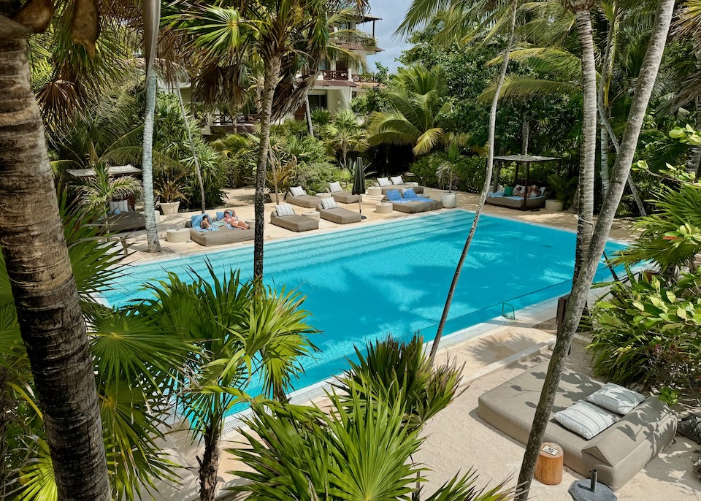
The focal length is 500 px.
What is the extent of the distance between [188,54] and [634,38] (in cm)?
1459

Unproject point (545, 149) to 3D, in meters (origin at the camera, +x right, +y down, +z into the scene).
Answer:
(8.30, -4.31, 21.44)

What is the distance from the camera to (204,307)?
4152 mm

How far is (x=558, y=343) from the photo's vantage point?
3740 millimetres

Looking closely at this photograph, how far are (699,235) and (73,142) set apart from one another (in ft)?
60.2

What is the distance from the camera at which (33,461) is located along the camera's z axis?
2.83 meters

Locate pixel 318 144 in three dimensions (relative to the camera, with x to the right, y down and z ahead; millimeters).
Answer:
(-1476, -4903, 23359)

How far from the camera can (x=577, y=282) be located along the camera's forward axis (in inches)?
143

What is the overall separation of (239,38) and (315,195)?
14.7 meters

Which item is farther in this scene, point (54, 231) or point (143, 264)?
point (143, 264)

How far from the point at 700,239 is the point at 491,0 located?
505 centimetres

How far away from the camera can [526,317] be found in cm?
991

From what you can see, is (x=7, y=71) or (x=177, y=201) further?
(x=177, y=201)

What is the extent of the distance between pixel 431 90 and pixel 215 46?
20.4 metres

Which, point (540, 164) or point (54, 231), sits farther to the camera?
point (540, 164)

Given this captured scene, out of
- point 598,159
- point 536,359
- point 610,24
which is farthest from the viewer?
point 598,159

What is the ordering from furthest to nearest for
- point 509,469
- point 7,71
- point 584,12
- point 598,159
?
point 598,159 → point 584,12 → point 509,469 → point 7,71

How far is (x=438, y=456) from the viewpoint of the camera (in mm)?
5746

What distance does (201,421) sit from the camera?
3.88 metres

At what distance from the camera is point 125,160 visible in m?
18.8

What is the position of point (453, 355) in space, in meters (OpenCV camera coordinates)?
(1.69, 1.73, 8.29)

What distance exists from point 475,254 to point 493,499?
43.1 feet

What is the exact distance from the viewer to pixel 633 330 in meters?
6.86
